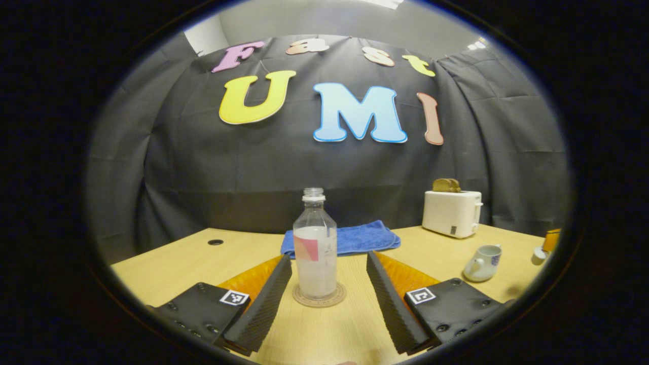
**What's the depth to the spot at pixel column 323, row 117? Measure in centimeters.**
56.2 centimeters, roughly.

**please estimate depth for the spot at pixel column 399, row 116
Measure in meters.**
Maybe 0.594 meters.

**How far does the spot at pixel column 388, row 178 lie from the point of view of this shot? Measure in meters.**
The camera is 0.586 meters from the spot at pixel column 388, row 178.

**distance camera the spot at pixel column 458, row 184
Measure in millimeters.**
The camera is 439 millimeters from the spot at pixel column 458, row 184.

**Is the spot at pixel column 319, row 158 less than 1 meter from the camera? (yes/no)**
yes

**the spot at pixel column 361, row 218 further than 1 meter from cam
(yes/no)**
no

